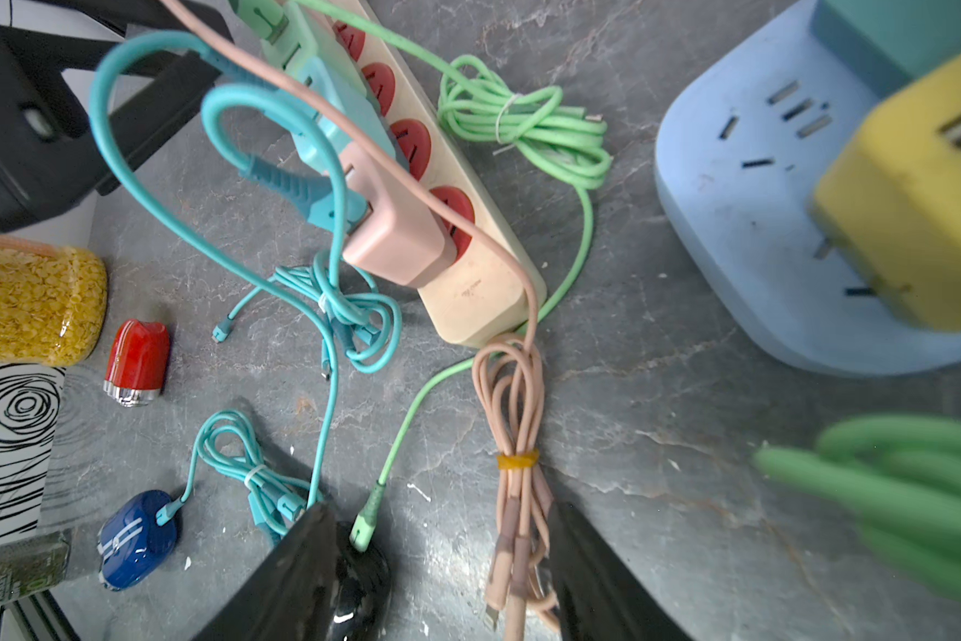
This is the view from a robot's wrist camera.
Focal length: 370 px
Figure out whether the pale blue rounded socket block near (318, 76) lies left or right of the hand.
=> Going by the photo, left.
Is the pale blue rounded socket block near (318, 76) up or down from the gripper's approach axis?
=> Shift up.
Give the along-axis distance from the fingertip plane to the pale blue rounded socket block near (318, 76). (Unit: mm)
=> Around 106 mm to go.
